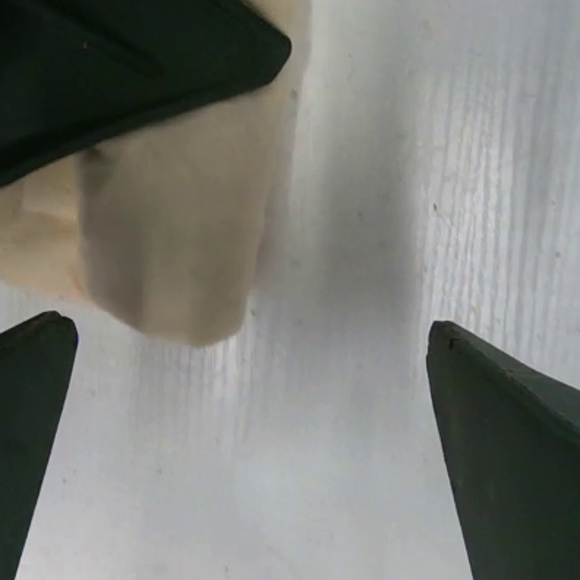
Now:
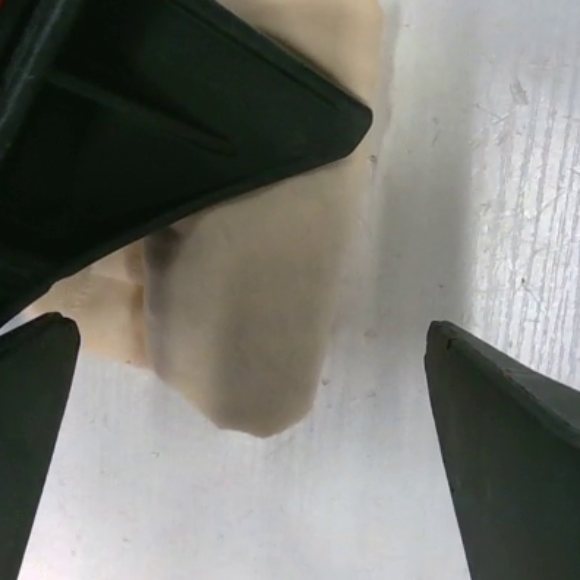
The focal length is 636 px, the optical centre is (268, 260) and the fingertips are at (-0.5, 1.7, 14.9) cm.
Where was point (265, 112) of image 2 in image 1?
[186, 28]
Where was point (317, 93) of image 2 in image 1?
[238, 18]
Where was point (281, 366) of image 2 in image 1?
[212, 295]
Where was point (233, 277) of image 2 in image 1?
[163, 202]
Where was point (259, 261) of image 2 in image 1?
[188, 187]
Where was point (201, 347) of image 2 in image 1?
[134, 273]
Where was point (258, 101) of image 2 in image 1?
[179, 17]
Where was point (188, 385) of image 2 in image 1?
[122, 311]
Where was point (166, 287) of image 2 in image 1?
[97, 210]
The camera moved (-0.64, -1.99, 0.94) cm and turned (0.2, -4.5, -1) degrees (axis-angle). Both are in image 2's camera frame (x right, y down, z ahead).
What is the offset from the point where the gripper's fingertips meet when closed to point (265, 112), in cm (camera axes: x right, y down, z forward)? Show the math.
In image 1: (186, 28)
Lens distortion: small
Without the rotation = (186, 28) rotated by (-0.2, 4.5, 1) degrees = (240, 31)
Parallax in y = 31 − 112 = -81 px
Pixels from centre = 31 − 260 = -229 px
Depth = (focal length × move down − pixels from centre × move ahead) ÷ parallax = (636 × (-1.99) − (-229) × 0.94) ÷ (-81) = (-1265.64 − (-215.26)) ÷ (-81) = -1050.38 ÷ (-81) = 13.0 cm
Right of the camera = (x − centre x) × depth ÷ focal length = (265 − 268) × 13.0 ÷ 636 = -0.1 cm
Down from the camera = (y − centre y) × depth ÷ focal length = (112 − 260) × 13.0 ÷ 636 = -3.0 cm
From the fingertips = (right, down, depth) − fingertips = (-0.1, -3.0, 13.0) − (-0.5, 1.7, 14.9) = (0.4, -4.7, -1.9) cm
Between the fingers? no
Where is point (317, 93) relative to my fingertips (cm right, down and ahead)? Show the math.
In image 1: (238, 18)
Lens distortion: small
Without the rotation = (238, 18) rotated by (-0.2, 4.5, 1) degrees = (292, 21)
Parallax in y = 21 − 93 = -72 px
Pixels from centre = 21 − 260 = -239 px
Depth = (focal length × move down − pixels from centre × move ahead) ÷ parallax = (636 × (-1.99) − (-239) × 0.94) ÷ (-72) = (-1265.64 − (-224.66)) ÷ (-72) = -1040.98 ÷ (-72) = 14.5 cm
Right of the camera = (x − centre x) × depth ÷ focal length = (317 − 268) × 14.5 ÷ 636 = 1.1 cm
Down from the camera = (y − centre y) × depth ÷ focal length = (93 − 260) × 14.5 ÷ 636 = -3.8 cm
From the fingertips = (right, down, depth) − fingertips = (1.1, -3.8, 14.5) − (-0.5, 1.7, 14.9) = (1.6, -5.5, -0.4) cm
Between the fingers? no
